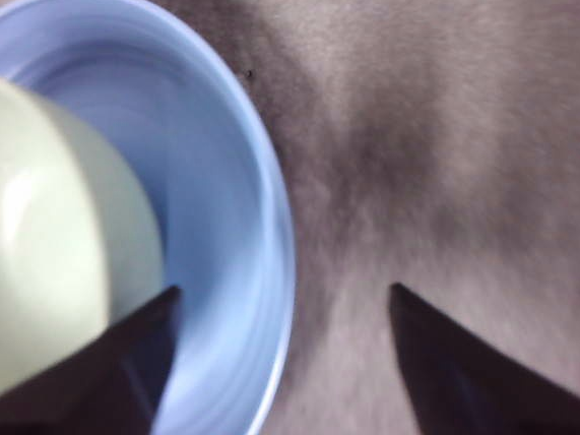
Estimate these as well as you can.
Is the blue plate located at (103,51) located at the right of the gripper, in this picture? Return a boolean.
false

Is the bowl located at (57,251) located at the right of the gripper, in this picture? Return a boolean.
false

If we only count the gripper's forward direction, how far is the blue plate located at (103,51) from the fingertips? Measure in centimetres. Reply in plain English.
About 9.7 cm, forward only.

10 cm forward along the gripper axis — would that still leave it short of the bowl located at (57,251)? Return a boolean.
false

